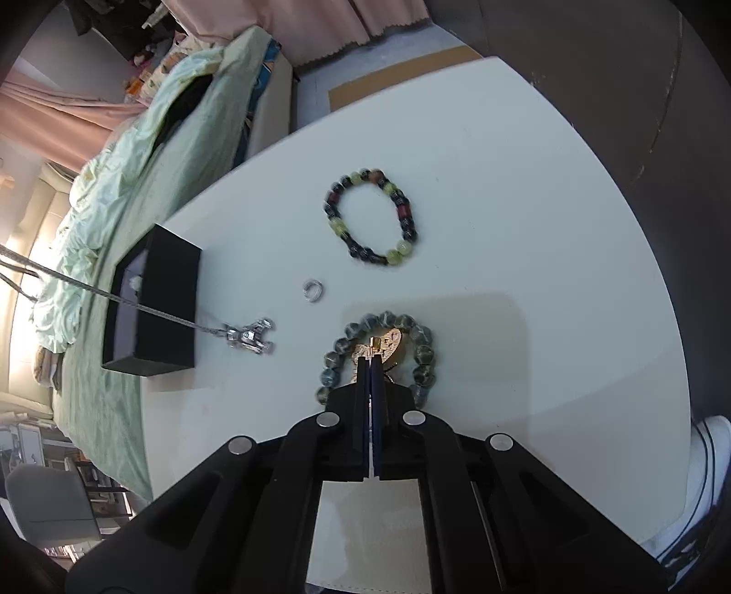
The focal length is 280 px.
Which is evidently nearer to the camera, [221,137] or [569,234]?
[569,234]

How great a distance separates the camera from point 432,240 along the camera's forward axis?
0.15 metres

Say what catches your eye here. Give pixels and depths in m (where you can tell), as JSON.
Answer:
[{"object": "silver chain", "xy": [137, 307]}, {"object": "white table", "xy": [526, 229], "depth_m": 0.128}, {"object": "grey bead bracelet", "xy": [424, 356]}]

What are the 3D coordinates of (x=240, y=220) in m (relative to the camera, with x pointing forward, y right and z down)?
(0.229, -0.113, -0.066)

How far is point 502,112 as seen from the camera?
0.499ft

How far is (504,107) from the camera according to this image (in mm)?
152

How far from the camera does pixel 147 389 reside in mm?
225

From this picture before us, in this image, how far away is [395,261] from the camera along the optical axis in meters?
0.15

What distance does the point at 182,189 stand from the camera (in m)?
0.38

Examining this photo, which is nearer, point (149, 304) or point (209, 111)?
point (149, 304)

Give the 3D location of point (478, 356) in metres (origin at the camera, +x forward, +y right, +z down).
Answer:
(0.122, 0.052, 0.030)

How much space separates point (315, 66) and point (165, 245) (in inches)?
65.71

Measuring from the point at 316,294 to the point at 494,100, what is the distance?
7.58 inches

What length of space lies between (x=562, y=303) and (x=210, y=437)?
0.25m

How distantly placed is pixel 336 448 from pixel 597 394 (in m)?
0.12

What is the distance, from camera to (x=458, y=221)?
14.6 centimetres

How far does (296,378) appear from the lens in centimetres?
15.8
